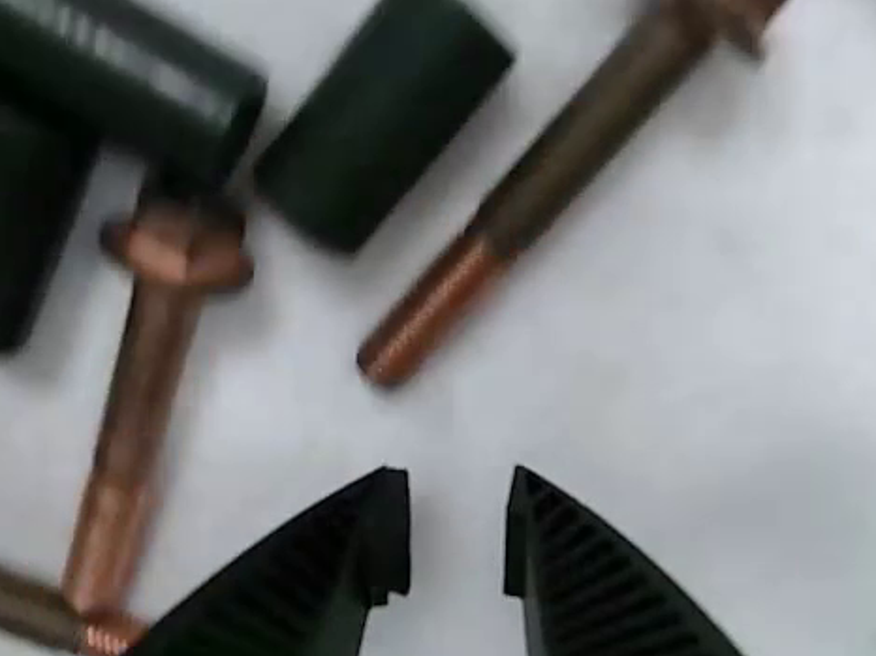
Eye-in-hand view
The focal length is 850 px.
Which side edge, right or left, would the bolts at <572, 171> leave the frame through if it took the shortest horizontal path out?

right

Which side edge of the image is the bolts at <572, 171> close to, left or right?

right

